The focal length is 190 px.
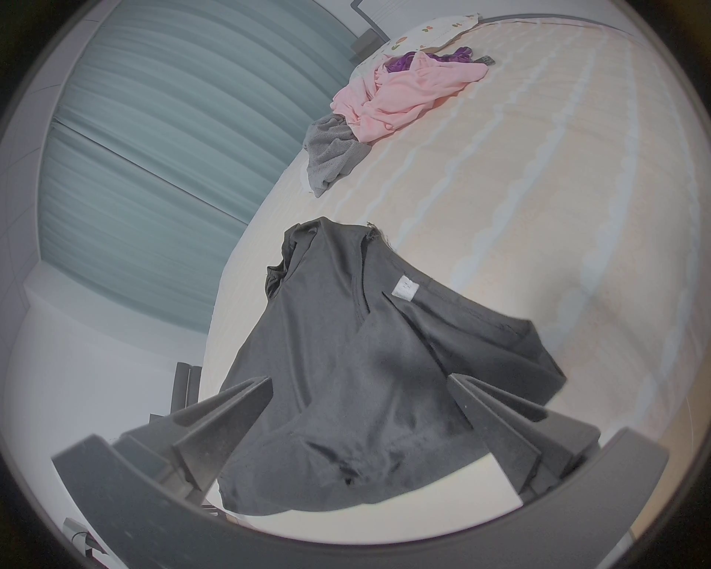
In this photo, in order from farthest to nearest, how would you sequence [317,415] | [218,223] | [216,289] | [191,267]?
[216,289], [191,267], [218,223], [317,415]

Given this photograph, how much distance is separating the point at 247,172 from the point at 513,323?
1.670 metres

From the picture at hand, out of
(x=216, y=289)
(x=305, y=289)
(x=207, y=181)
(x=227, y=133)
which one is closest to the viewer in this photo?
(x=305, y=289)

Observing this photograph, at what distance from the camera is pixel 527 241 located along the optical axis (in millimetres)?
105

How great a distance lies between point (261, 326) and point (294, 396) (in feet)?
0.576

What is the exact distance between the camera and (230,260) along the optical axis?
4.016 feet

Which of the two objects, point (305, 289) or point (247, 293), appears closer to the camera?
point (305, 289)

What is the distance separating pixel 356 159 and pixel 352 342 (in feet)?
1.065

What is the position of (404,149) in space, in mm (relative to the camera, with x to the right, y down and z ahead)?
(73, -199, 243)

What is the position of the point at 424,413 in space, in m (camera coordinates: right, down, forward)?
(0.044, 0.081, 0.103)

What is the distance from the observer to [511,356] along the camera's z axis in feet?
0.282

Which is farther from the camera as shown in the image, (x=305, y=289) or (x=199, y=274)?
(x=199, y=274)

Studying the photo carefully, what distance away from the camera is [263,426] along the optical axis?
0.221m

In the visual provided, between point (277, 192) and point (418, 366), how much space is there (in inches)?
38.54

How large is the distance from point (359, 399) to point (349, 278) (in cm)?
12.1

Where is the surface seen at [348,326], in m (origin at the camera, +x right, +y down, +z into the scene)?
(-0.007, 0.042, 0.186)

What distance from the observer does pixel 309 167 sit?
1.247 feet

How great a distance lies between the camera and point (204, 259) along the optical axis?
1.513 meters

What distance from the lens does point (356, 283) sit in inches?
7.85

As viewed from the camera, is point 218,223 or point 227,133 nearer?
point 227,133

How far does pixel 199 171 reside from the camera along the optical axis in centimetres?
105.6

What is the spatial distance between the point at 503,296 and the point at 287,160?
5.236ft

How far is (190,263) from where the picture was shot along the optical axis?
1483 millimetres
